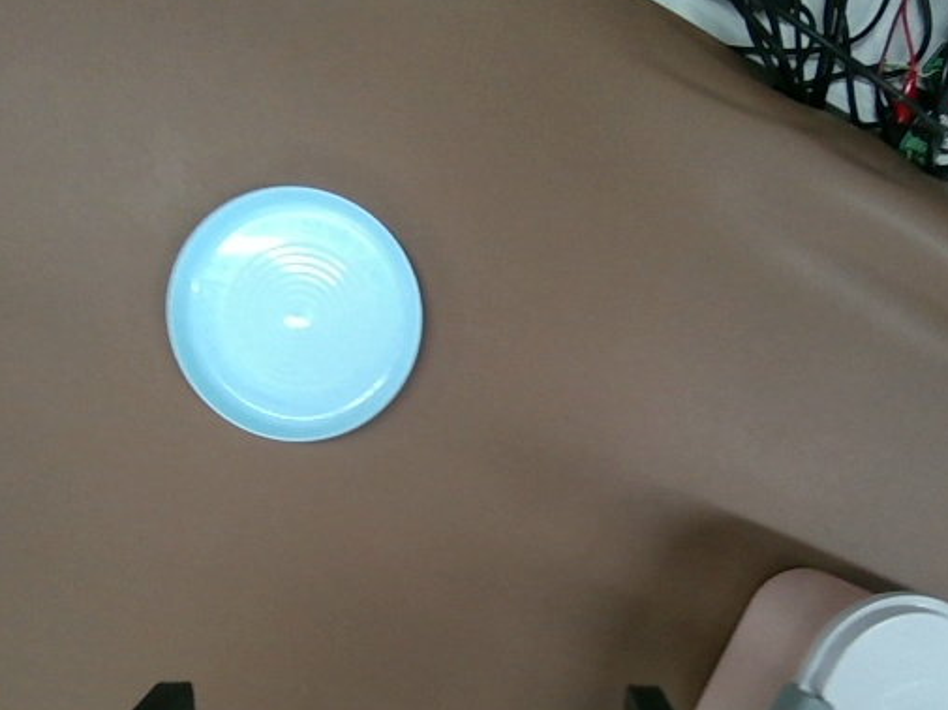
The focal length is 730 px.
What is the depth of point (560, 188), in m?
0.551
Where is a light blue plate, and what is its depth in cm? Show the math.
Location: (295, 312)
Edge pixels: (168, 314), (421, 314)
Apparent size = 421 - 168 = 253 px
True size ≈ 18.5 cm
Distance from the camera = focal length · true size / apparent size = 730 · 18.5 / 253 = 53.4 cm
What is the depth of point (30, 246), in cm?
53.2
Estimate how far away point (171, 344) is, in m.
0.550
